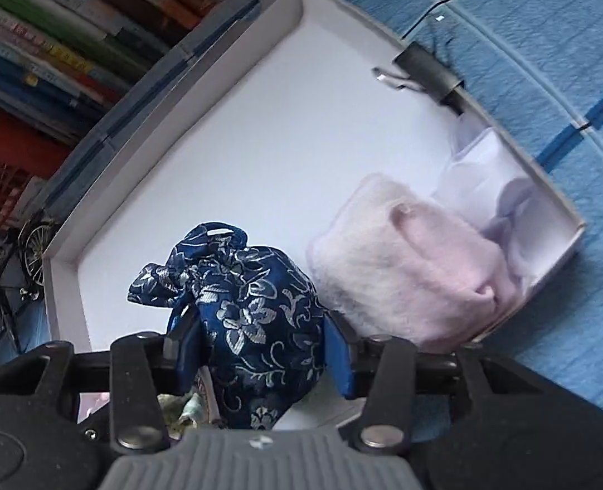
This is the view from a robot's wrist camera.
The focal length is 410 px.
<question>Which is the more faraway one, pixel x=504, y=166 or pixel x=93, y=318?</question>
<answer>pixel x=93, y=318</answer>
<question>Depth check: is pixel x=64, y=131 in front of the navy floral drawstring pouch at pixel x=251, y=314 from the camera's point of view? Answer yes or no.</question>
<answer>no</answer>
<question>Depth comparison between pixel x=298, y=46 and pixel x=476, y=277: which is farther?</question>
<answer>pixel x=298, y=46</answer>
<question>From where this photo was taken, how far away is pixel x=70, y=382? No need to be exact.</question>
<answer>7 centimetres</answer>
